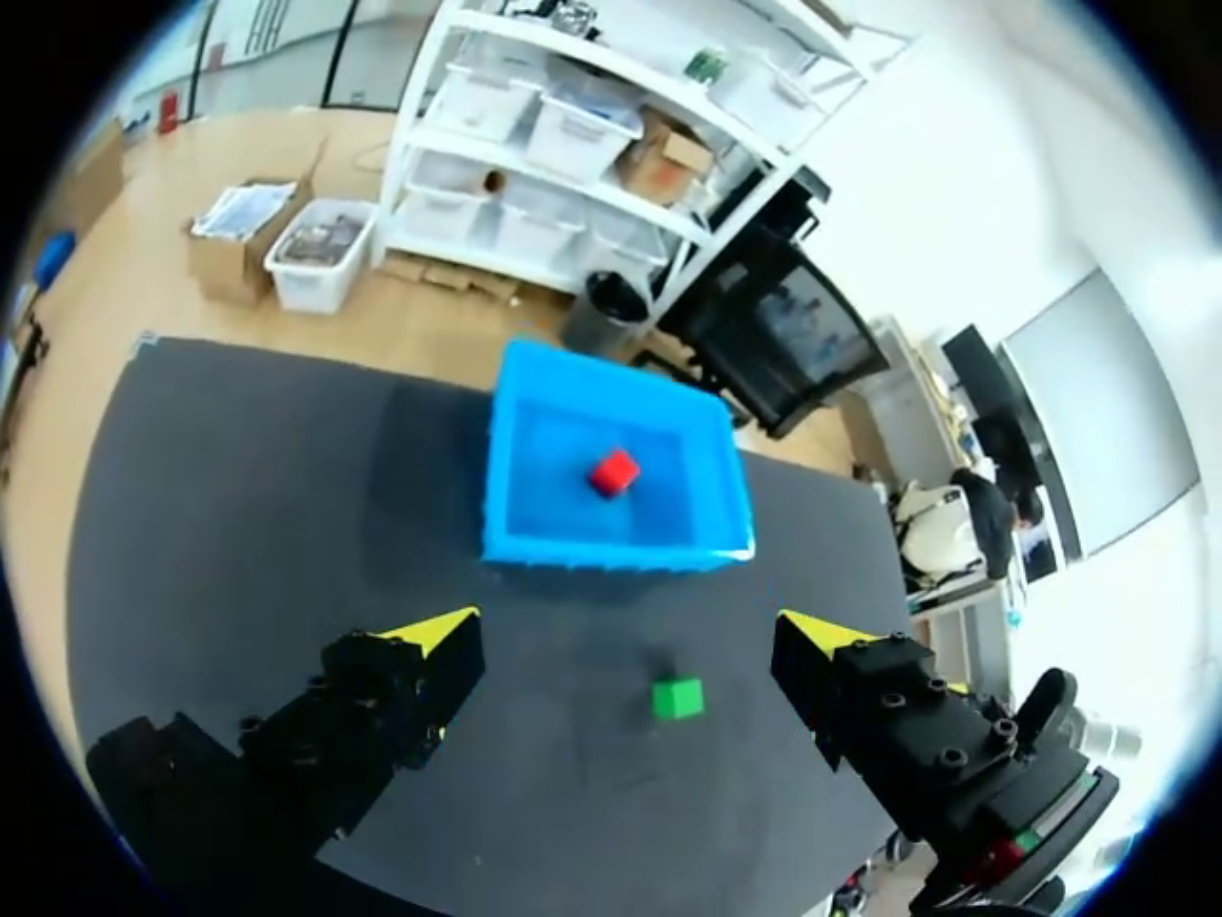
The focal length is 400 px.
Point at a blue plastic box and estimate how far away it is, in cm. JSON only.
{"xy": [566, 409], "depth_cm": 38.0}
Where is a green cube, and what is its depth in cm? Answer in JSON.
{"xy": [676, 698], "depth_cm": 28.7}
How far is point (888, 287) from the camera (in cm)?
190.3
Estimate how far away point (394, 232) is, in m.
1.037
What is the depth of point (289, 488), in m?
0.218
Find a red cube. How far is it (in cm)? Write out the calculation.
Position in the image: (613, 476)
Opposite edges: (598, 491), (631, 457)
Span in the image = √((631 - 598)² + (491 - 457)²) = 47 px
Actual span ≈ 4.2 cm
Distance from the camera = focal length × actual span / span in the image = 400 × 4.2 / 47 = 35.7 cm
